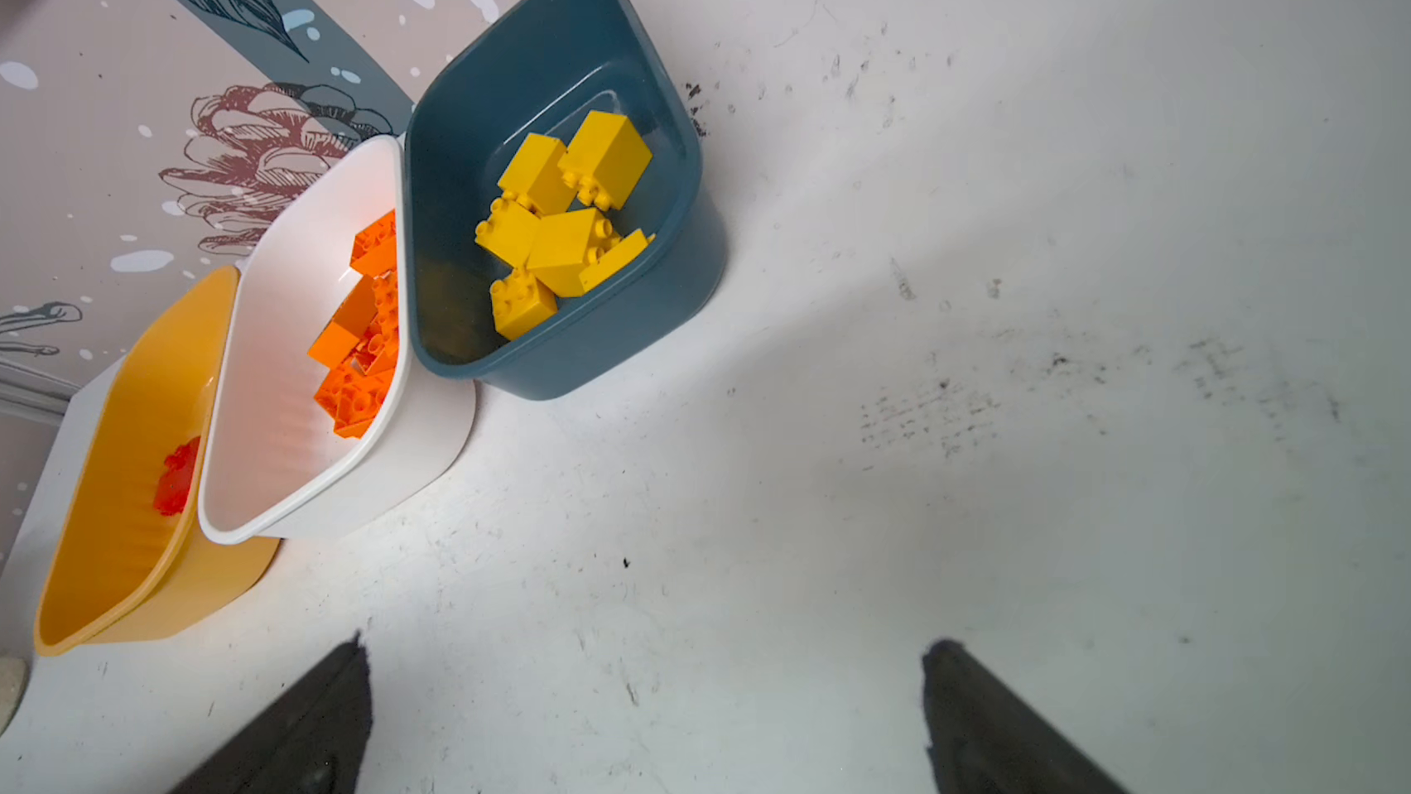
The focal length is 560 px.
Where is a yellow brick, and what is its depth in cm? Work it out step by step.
Position in the image: (609, 153)
Opposite edges: (573, 139), (638, 182)
Size in pixels = sqrt((638 - 573)**2 + (182 - 139)**2) = 78 px
Real size ~ 4.4 cm
Distance from the camera = focal length * real size / size in pixels = 560 * 4.4 / 78 = 31.6 cm
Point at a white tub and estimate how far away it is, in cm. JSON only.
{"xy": [260, 480], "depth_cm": 34.2}
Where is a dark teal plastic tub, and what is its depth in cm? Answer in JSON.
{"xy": [564, 60], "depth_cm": 38.4}
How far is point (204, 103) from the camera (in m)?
0.52
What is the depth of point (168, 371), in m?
0.48
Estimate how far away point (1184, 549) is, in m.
0.16
